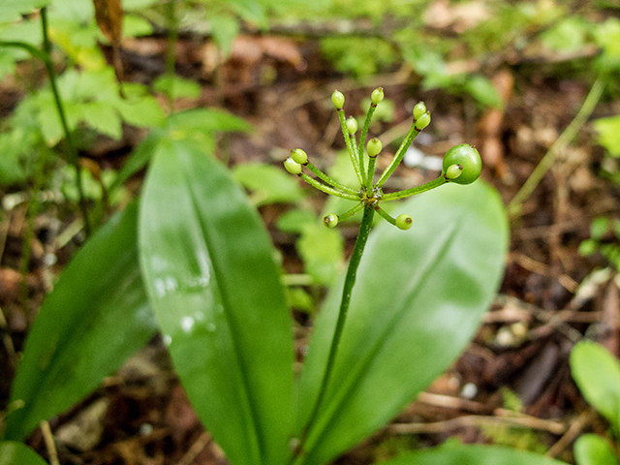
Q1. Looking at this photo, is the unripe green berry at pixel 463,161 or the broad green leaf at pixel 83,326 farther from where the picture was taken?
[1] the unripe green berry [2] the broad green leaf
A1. 2

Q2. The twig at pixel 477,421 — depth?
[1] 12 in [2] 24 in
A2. 1

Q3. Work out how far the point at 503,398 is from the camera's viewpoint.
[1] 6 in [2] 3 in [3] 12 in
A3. 3

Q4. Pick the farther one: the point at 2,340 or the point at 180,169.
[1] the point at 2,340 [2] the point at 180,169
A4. 1

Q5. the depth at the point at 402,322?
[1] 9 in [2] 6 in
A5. 1

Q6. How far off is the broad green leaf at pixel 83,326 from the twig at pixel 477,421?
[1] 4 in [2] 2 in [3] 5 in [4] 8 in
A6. 4

